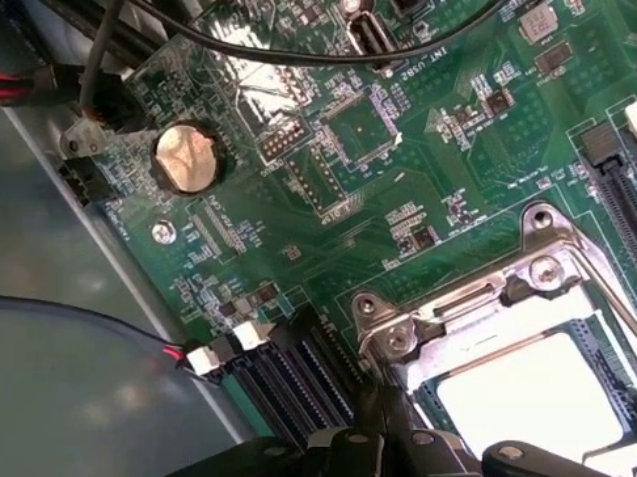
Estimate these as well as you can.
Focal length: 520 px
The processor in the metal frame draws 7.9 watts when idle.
(1) how far apart the spot at pixel (264, 74) and the spot at pixel (72, 400)
Give it in cm. Leave out the unit.
Solution: 10.3
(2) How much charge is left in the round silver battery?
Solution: I can't tell how much charge it has left from a photo.
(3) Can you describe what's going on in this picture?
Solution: The camera is looking down at a circuit board mounted in a metal case, with a shiny processor held in a metal frame at the lower right. Dark cables run across the top and in from the left, and the dark gripper shows along the bottom edge.
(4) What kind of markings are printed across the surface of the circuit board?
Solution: It has fine white printed lines and small lettering, along with thin circuit traces.
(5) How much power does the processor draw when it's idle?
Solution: The processor draws 7.9 watts when idle.
(6) Estimate depth: the CPU socket at pixel (549, 376). Give it in cm. Leave out the unit.
Solution: 14.1
(7) How far into the scene is the coin battery at pixel (185, 156), counting from the camera (cm)? Leave out the unit.
Solution: 15.7
